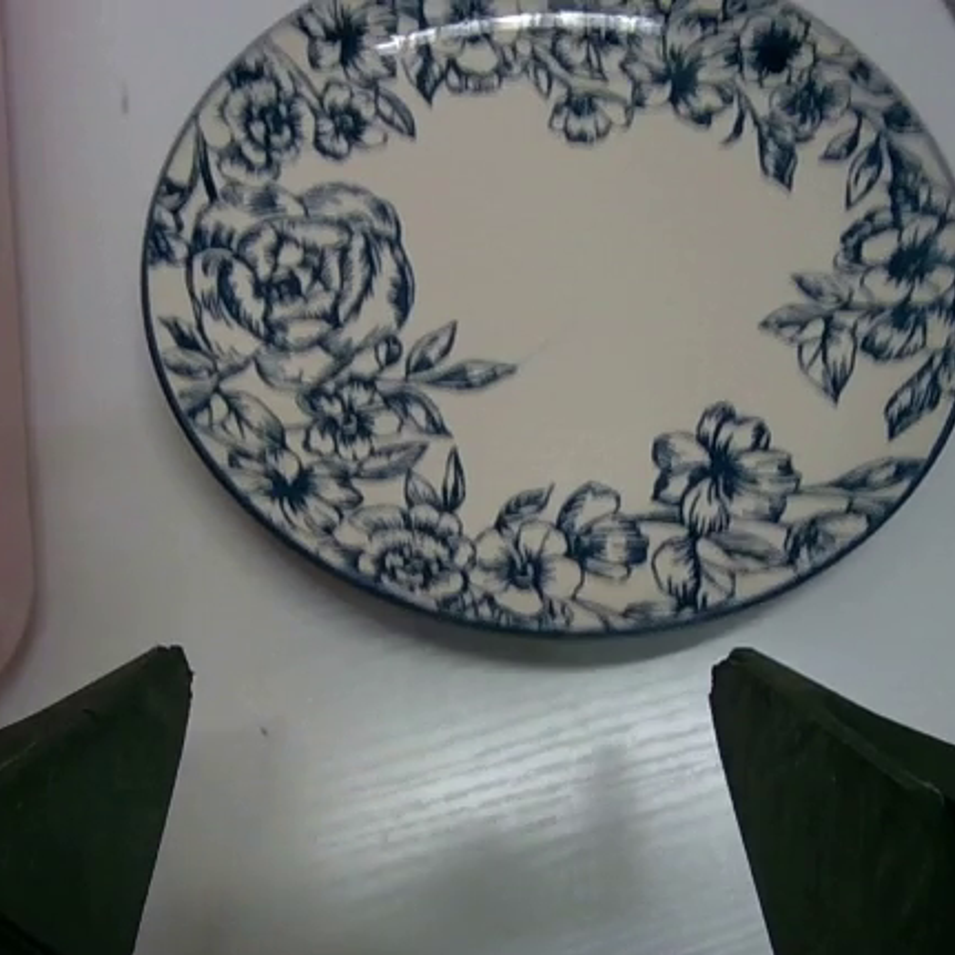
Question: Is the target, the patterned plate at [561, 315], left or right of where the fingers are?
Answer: right

